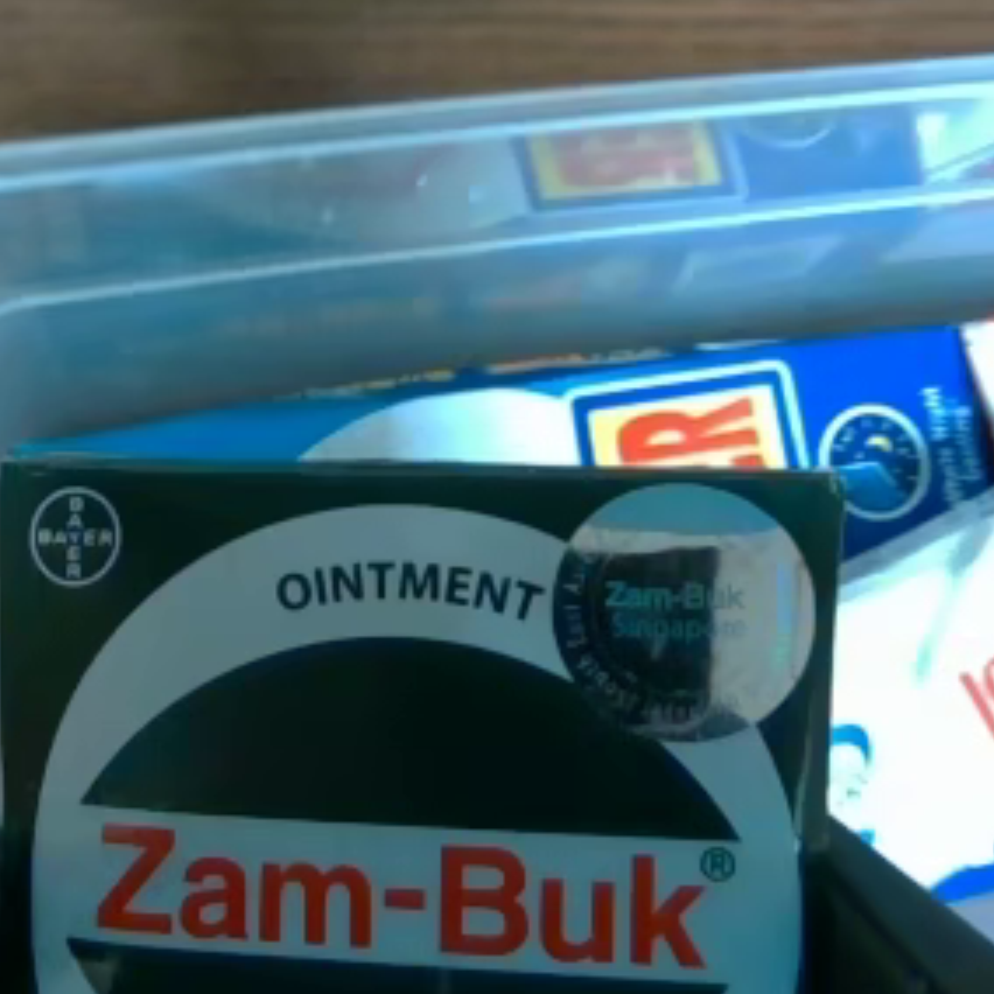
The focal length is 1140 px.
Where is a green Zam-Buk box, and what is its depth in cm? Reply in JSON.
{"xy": [414, 708], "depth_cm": 8.0}
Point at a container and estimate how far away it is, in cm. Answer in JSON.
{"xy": [120, 309], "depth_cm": 17.7}
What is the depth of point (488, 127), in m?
0.144
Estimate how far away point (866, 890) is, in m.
0.074
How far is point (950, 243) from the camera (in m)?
0.224
